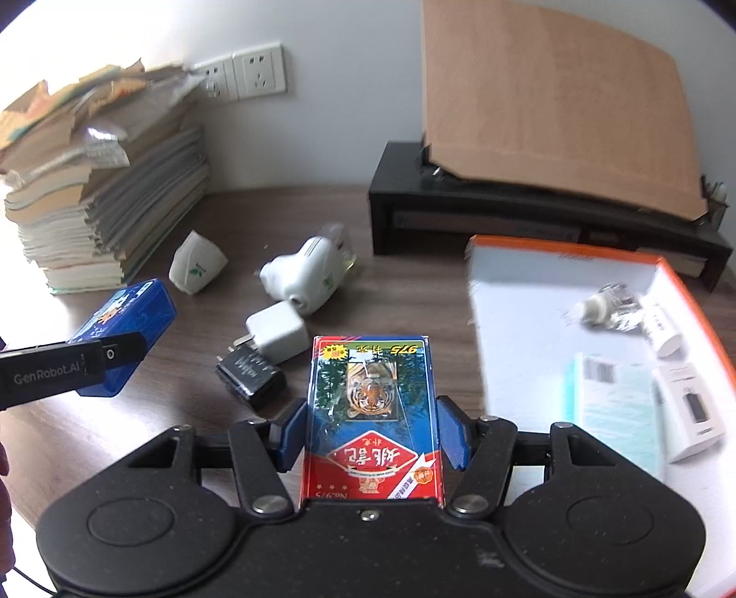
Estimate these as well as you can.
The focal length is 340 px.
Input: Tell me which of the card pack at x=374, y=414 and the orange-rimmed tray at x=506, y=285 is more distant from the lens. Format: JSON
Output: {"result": "orange-rimmed tray"}
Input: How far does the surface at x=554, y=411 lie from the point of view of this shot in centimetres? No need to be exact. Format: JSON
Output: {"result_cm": 22}
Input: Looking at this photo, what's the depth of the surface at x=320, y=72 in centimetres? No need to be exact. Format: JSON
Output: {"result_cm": 41}
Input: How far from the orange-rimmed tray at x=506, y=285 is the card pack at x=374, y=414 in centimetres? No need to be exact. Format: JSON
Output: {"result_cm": 24}
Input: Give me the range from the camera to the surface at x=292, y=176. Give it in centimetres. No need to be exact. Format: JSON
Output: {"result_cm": 54}
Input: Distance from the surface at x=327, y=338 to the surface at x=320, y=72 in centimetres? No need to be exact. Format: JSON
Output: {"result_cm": 46}
